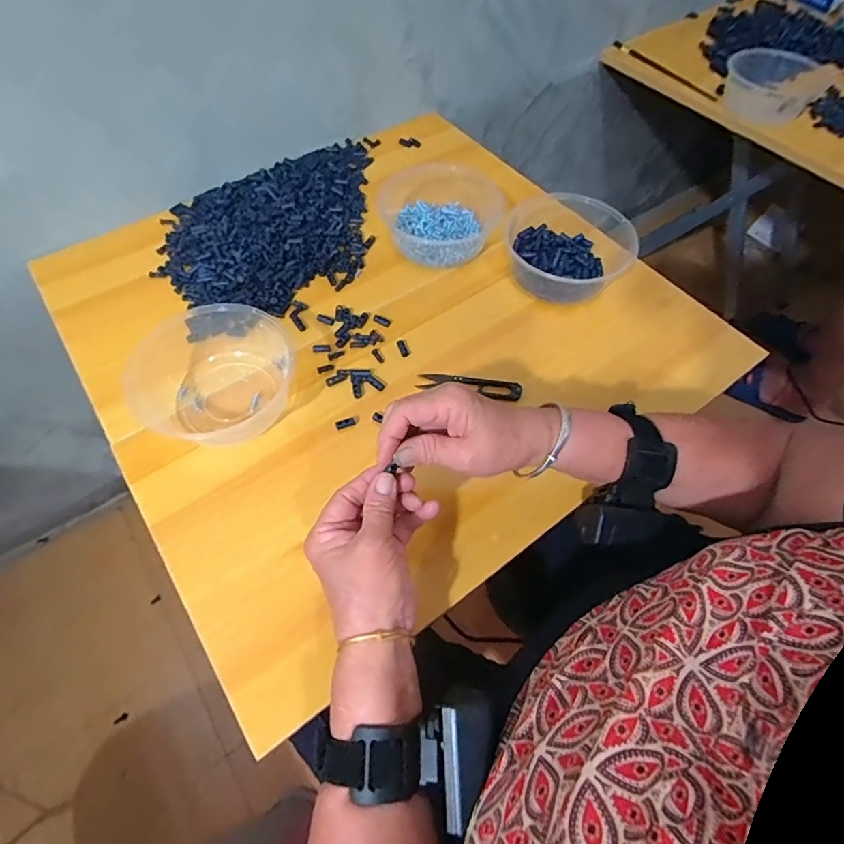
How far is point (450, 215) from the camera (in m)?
0.549
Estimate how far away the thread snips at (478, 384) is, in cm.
47.2
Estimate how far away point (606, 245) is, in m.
0.523
